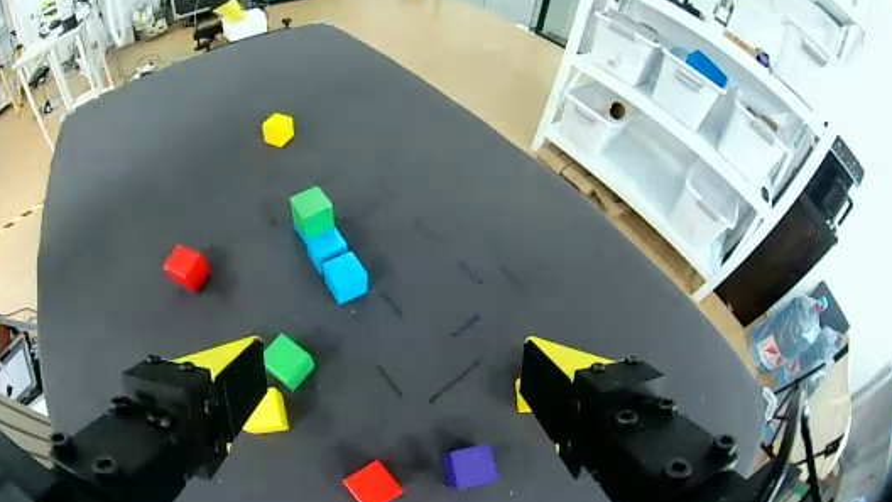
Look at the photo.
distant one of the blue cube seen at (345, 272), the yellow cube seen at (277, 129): yellow cube
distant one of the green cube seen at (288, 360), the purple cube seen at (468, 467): green cube
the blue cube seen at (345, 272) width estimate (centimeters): 4
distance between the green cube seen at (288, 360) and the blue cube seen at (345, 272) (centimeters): 9
